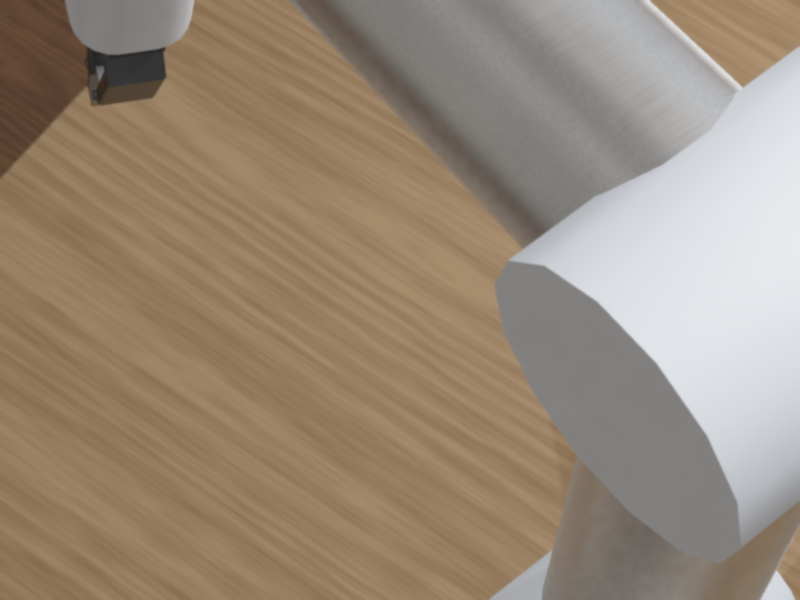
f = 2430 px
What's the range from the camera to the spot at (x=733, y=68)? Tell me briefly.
The camera is 4.3 feet from the spot at (x=733, y=68).
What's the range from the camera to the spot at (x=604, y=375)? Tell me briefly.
The camera is 2.1 feet from the spot at (x=604, y=375).
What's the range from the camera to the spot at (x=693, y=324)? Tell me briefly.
The camera is 2.0 feet from the spot at (x=693, y=324).
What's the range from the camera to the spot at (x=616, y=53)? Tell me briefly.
The camera is 2.2 feet from the spot at (x=616, y=53).
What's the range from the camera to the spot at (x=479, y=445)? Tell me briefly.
The camera is 4.0 feet from the spot at (x=479, y=445).
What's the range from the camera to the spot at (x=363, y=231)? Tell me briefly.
The camera is 4.2 feet from the spot at (x=363, y=231).
